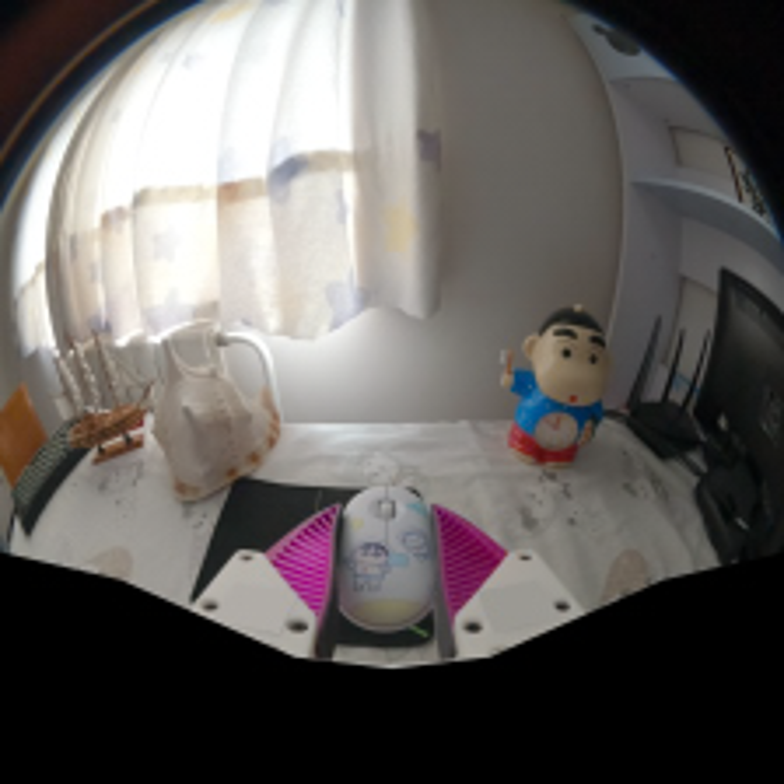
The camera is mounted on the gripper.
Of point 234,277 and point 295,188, point 234,277 is lower.
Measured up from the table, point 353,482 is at 0 mm.
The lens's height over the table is 302 mm.
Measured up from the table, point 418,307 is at 146 mm.
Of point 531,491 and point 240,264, point 240,264 is higher.
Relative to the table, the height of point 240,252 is 268 mm.
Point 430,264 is 230 mm above the table.
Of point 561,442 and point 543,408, point 561,442 is lower.
